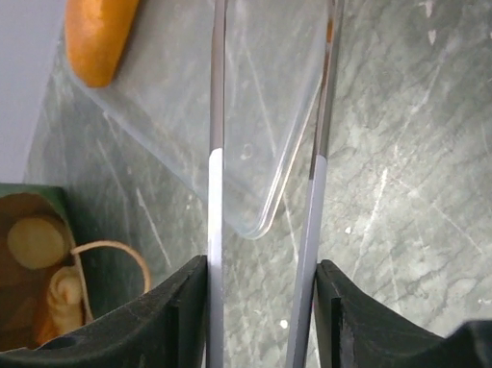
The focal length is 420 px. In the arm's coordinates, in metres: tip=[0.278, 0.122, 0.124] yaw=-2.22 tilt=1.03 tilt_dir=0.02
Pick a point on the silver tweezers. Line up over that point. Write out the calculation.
Silver tweezers: pixel (304, 312)
Going straight down, the gripper lands at: (421, 231)
Gap right in the image: about 0.020 m (measured parallel to the ground, though from here the point appears left of the landing spot)
Gap up in the image: about -0.010 m
Image right, in the arm's axes = (cos(yaw), sin(yaw)) = (cos(-2.22), sin(-2.22)) = (-0.605, -0.797)
Image up, in the arm's axes = (-sin(yaw), cos(yaw)) = (0.797, -0.605)
Move = gap right * image right + gap up * image up = 0.020 * (-0.605, -0.797) + (-0.010) * (0.797, -0.605) = (-0.020, -0.010) m
New position = tip + move = (0.278, 0.122) + (-0.020, -0.010) = (0.258, 0.112) m
Distance to move = sqrt((-0.020)^2 + (-0.010)^2) = 0.022 m
Lined up to begin with (within 0.02 m)? 0.022 >= 0.02, so no
